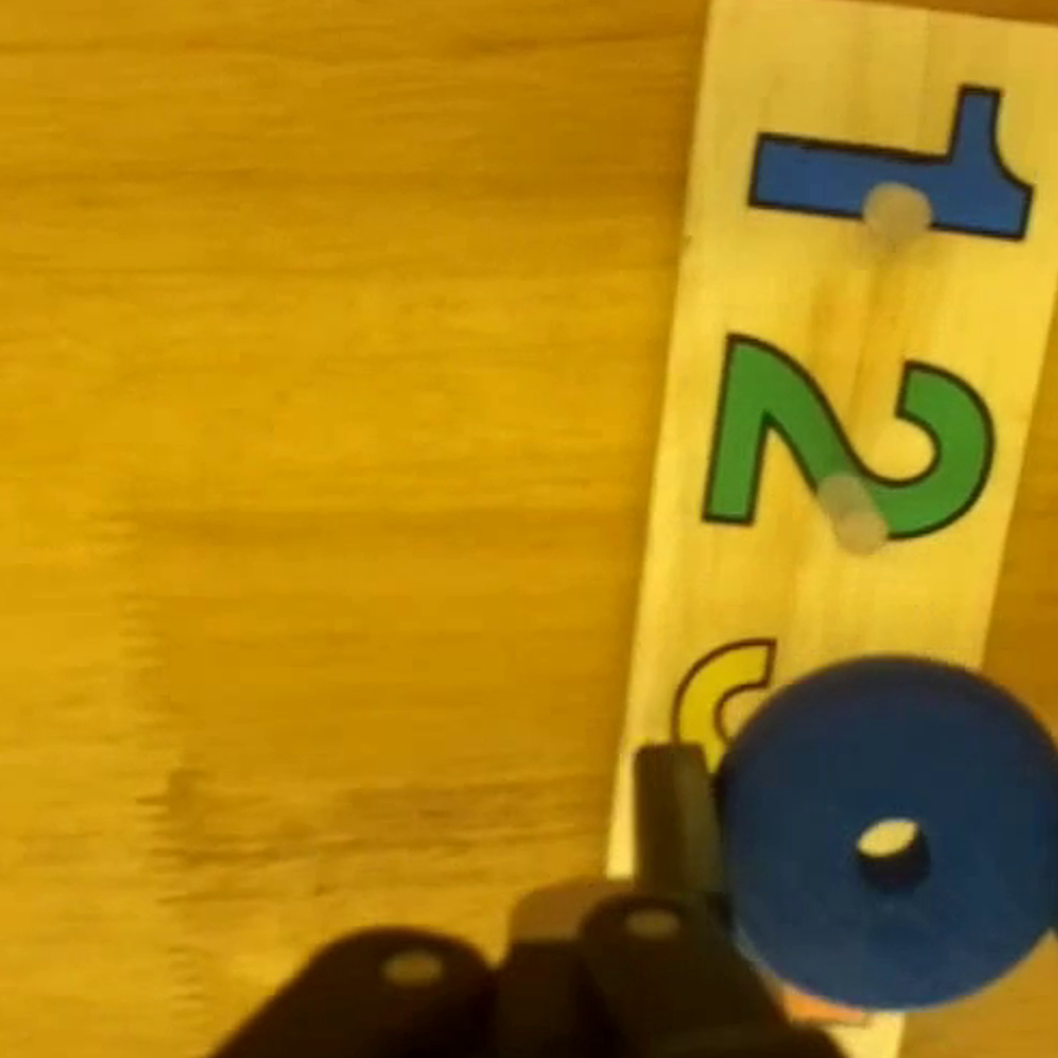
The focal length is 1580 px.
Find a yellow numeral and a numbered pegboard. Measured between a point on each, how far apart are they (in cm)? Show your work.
Yellow numeral: at (698, 704), depth ≈ 25.7 cm
Numbered pegboard: at (864, 312), depth ≈ 23.5 cm
Offset in the image plane ≈ 6.3 cm
Depth offset = 25.7 - 23.5 = 2.2 cm
Straight-line distance = √(offset in the image plane² + depth offset²) = √(6.3² + 2.2²) = 6.7 cm
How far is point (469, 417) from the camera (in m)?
0.24
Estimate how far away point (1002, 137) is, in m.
0.23
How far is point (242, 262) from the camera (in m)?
0.23
